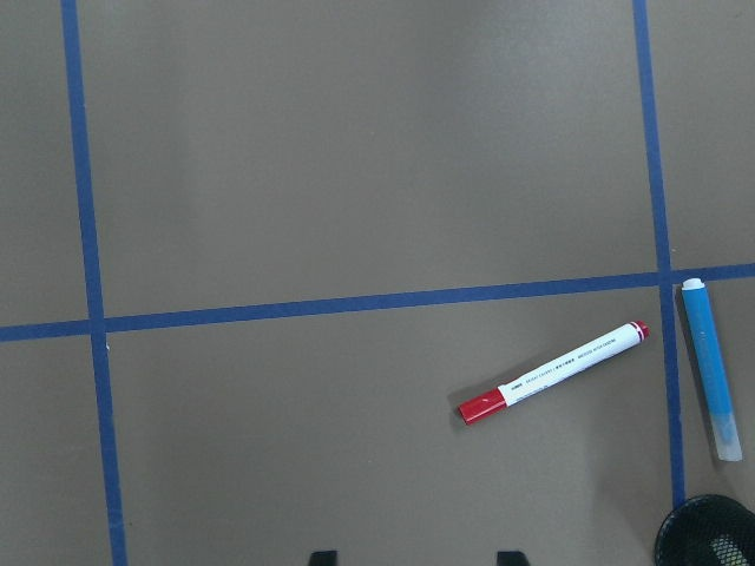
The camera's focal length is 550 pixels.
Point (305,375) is 0.00 meters above the table.
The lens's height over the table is 0.38 meters.
